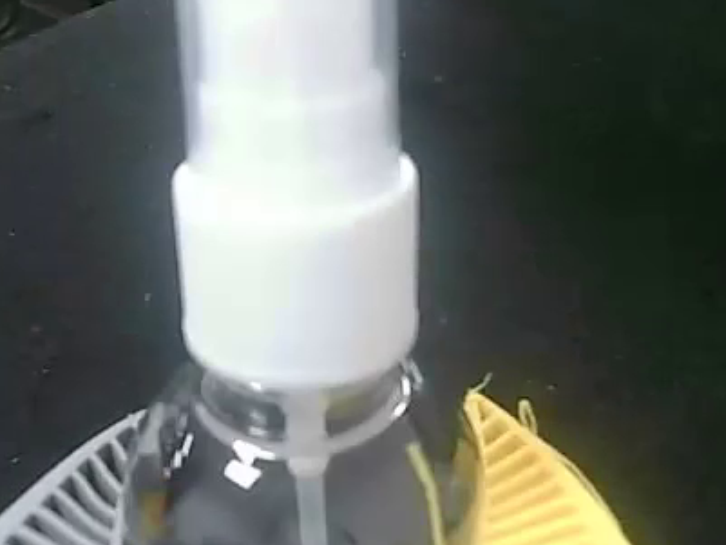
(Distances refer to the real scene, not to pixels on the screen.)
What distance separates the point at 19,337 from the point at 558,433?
15.7 cm

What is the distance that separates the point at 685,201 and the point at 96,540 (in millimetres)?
234

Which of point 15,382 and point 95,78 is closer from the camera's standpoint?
point 15,382

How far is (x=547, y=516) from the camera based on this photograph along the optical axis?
101 mm

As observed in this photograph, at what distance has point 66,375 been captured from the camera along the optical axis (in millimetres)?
230

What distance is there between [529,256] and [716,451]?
82 mm

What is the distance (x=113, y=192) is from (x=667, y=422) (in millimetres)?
199

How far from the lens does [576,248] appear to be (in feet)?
0.859

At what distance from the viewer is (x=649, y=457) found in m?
0.203

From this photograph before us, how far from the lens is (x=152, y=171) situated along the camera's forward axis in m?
0.308

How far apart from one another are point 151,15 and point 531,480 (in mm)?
370

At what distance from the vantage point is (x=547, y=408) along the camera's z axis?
21.4cm

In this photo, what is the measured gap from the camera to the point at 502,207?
28.0 cm

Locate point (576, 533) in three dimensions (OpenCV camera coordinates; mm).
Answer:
(25, 30, 98)

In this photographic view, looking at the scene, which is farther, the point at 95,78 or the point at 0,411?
the point at 95,78

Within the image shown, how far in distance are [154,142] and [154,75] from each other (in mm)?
57

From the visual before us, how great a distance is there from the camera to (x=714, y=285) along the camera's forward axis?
0.811 feet

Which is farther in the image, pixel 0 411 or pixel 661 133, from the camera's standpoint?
pixel 661 133

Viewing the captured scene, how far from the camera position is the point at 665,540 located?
0.185m

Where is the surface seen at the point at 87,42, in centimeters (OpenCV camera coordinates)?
(-13.4, -11.2, 39.6)

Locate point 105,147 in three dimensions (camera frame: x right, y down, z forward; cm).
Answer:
(-10.2, -5.0, 32.2)
